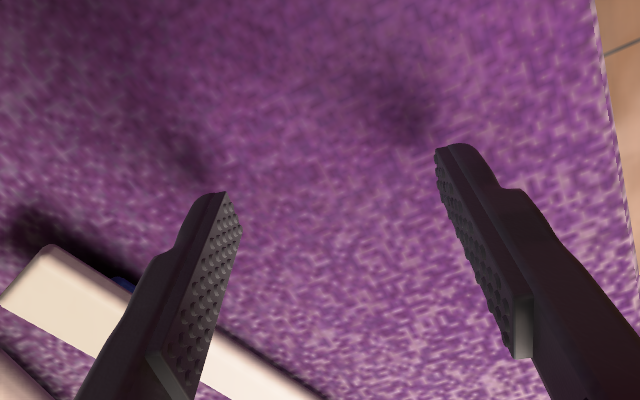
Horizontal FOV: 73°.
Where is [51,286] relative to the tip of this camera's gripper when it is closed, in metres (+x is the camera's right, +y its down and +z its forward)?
(-0.092, 0.034, 0.007)

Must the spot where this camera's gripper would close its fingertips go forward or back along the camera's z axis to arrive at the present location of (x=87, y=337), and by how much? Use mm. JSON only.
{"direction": "forward", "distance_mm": 19}

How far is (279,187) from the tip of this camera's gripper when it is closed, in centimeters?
2.1

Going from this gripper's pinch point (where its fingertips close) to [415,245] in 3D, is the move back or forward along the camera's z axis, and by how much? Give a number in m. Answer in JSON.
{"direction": "forward", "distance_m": 0.023}

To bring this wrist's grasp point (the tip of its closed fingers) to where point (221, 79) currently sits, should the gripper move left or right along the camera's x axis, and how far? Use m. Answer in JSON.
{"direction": "left", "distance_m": 0.033}

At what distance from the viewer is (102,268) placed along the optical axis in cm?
16.5

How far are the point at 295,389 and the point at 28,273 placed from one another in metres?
0.115

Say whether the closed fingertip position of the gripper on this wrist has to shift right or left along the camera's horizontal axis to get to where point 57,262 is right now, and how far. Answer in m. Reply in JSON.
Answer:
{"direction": "left", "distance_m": 0.088}

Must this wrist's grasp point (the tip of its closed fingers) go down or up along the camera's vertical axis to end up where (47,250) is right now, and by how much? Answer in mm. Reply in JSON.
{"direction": "down", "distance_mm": 22}

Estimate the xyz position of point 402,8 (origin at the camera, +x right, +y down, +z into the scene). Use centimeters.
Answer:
(2.2, -5.2, 11.7)

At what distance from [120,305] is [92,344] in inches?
0.92

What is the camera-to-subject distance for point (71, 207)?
5.93 inches

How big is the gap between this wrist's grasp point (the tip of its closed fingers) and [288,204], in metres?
0.022

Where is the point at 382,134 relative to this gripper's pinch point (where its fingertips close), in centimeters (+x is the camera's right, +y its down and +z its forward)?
(1.6, -1.5, 0.1)

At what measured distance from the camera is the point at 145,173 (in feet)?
0.470

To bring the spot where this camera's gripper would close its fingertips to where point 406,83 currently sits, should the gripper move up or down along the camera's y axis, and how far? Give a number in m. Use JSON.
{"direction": "up", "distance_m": 0.029}

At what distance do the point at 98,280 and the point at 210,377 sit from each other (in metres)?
0.066

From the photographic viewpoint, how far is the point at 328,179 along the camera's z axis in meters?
0.144

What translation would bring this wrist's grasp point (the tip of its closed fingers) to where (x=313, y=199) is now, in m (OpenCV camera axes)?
(-0.006, 0.005, 0.013)

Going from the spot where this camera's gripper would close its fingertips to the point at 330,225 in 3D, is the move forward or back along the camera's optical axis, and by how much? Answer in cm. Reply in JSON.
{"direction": "forward", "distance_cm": 1.9}
